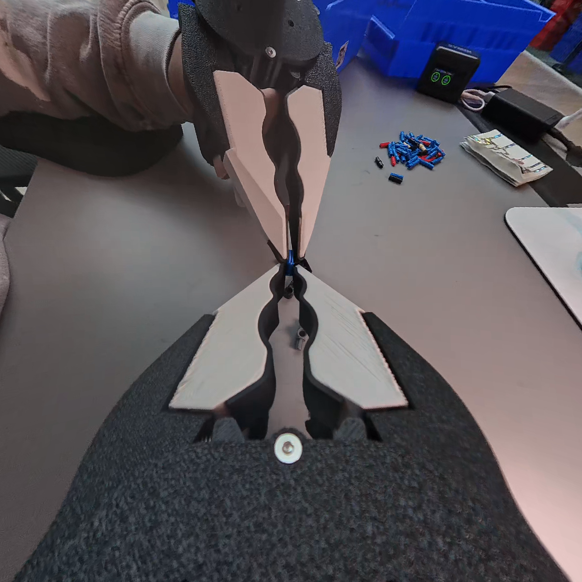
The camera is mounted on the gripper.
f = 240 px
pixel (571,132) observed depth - 211.6cm
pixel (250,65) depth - 13.7cm
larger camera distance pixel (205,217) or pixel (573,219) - pixel (573,219)
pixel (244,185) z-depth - 13.1cm
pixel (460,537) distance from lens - 4.1cm
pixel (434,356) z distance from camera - 19.3cm
